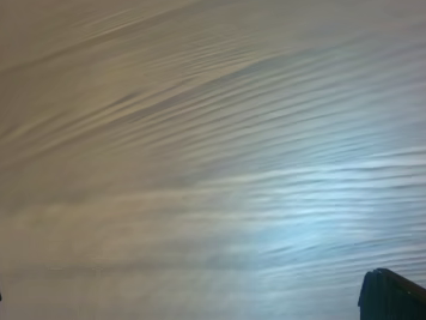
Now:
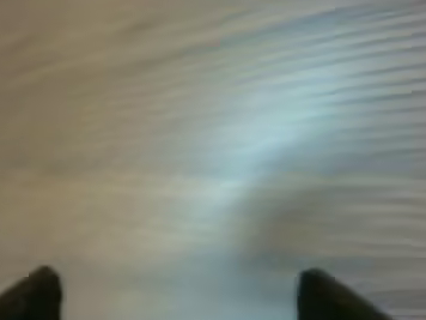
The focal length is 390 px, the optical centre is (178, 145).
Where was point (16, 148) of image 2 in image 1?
[51, 190]
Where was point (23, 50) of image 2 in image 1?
[57, 125]
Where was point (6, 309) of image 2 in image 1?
on the gripper
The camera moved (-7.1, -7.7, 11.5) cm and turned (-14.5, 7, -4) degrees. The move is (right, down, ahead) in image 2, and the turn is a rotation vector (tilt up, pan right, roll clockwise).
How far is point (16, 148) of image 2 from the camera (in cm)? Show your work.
Same point in image 1: (51, 190)
Lens distortion: small
With the camera's turn undone = (51, 190) rotated by (14.5, -7, 4) degrees = (-5, 79)
Parallax in y = 79 − 148 = -69 px
Pixels from centre = 79 − 145 = -66 px
Depth = (focal length × move down − pixels from centre × move ahead) ÷ parallax = (390 × (-7.7) − (-66) × 11.5) ÷ (-69) = (-3003 − (-759)) ÷ (-69) = -2244 ÷ (-69) = 32.5 cm
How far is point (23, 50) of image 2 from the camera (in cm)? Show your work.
Same point in image 1: (57, 125)
Lens distortion: small
With the camera's turn undone = (57, 125) rotated by (14.5, -7, 4) degrees = (0, 8)
Parallax in y = 8 − 50 = -42 px
Pixels from centre = 8 − 145 = -137 px
Depth = (focal length × move down − pixels from centre × move ahead) ÷ parallax = (390 × (-7.7) − (-137) × 11.5) ÷ (-42) = (-3003 − (-1575.5)) ÷ (-42) = -1427.5 ÷ (-42) = 34.0 cm
